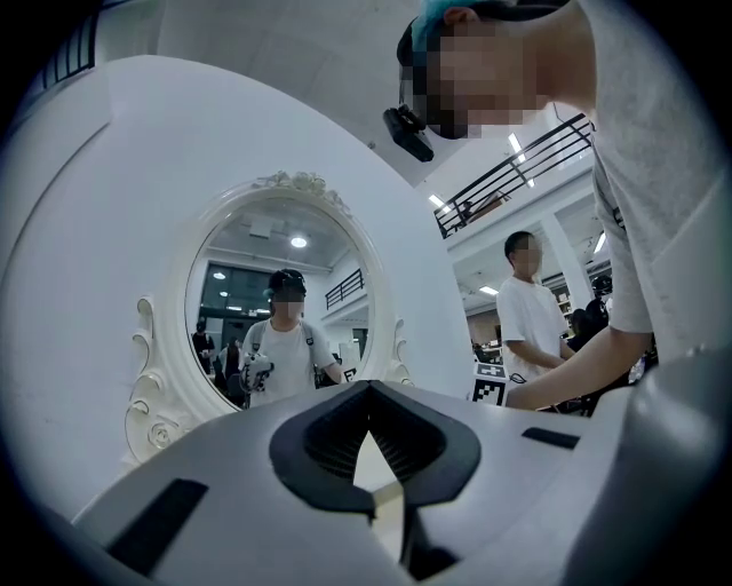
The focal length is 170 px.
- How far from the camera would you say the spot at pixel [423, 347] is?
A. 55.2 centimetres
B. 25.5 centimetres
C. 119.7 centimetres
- A. 55.2 centimetres
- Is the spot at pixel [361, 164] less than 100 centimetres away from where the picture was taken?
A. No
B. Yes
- B. Yes
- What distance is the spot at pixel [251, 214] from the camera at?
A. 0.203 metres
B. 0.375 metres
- B. 0.375 metres
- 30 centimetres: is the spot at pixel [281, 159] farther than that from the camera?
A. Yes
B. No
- A. Yes
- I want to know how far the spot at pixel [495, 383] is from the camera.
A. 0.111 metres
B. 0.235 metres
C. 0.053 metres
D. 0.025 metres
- B. 0.235 metres
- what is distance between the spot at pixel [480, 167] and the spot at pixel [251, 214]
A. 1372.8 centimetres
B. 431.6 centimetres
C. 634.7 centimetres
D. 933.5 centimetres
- B. 431.6 centimetres
